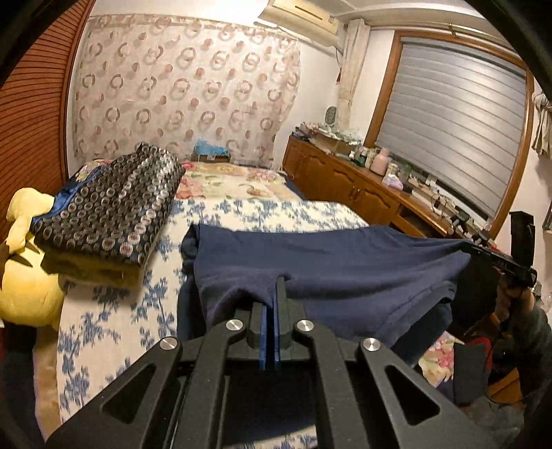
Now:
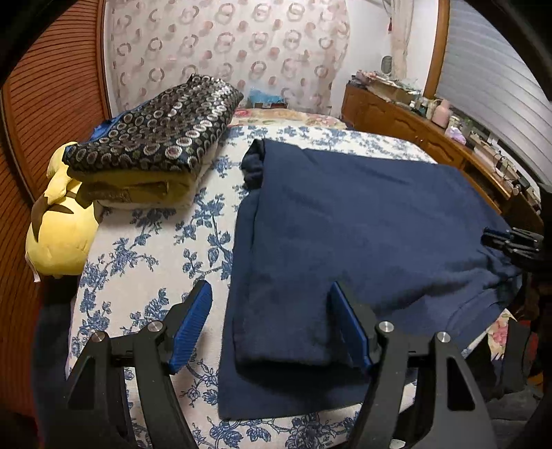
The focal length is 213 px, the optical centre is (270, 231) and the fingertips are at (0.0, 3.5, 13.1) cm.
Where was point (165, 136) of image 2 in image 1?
[118, 229]
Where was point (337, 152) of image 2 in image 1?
[265, 231]
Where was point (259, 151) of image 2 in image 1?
[195, 236]
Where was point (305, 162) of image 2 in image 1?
[235, 245]
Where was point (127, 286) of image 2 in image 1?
[99, 355]
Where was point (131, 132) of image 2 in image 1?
[88, 209]
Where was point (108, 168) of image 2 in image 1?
[72, 251]
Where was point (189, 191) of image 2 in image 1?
[139, 278]
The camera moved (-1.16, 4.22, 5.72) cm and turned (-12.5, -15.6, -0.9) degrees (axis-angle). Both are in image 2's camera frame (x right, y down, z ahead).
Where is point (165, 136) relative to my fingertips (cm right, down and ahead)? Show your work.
Match in image 1: (118, 229)
Lens distortion: too large to triangulate
Estimated depth ≈ 18.3 cm
Right of the camera ≈ -10.8 cm
Down from the camera ≈ -9.7 cm
From the fingertips = (right, down, depth) - fingertips = (-10.8, -9.7, 18.3) - (0.0, 3.5, 13.1) = (-10.8, -13.2, 5.2) cm
Between the fingers? no
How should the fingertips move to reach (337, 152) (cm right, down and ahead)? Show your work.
Match in image 1: (265, 231)
Lens distortion: too large to triangulate
Estimated depth ≈ 30.3 cm
Right of the camera ≈ 10.4 cm
Down from the camera ≈ -12.3 cm
From the fingertips = (right, down, depth) - fingertips = (10.4, -12.3, 30.3) - (0.0, 3.5, 13.1) = (10.4, -15.8, 17.2) cm
Between the fingers? no
